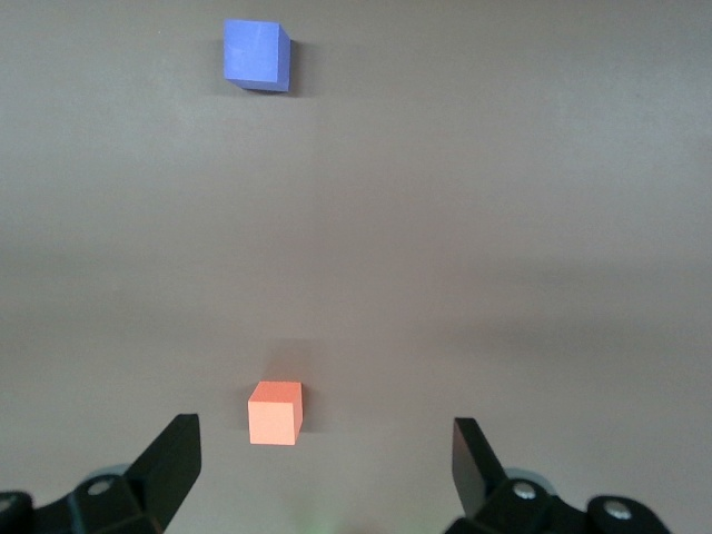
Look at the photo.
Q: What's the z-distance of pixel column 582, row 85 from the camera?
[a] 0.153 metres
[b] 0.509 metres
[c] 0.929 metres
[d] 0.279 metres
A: b
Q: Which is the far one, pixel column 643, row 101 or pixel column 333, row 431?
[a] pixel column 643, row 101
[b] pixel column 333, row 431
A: b
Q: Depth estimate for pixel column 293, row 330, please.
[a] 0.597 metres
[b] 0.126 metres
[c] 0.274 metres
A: a
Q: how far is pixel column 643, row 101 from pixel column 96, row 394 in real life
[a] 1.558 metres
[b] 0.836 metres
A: b
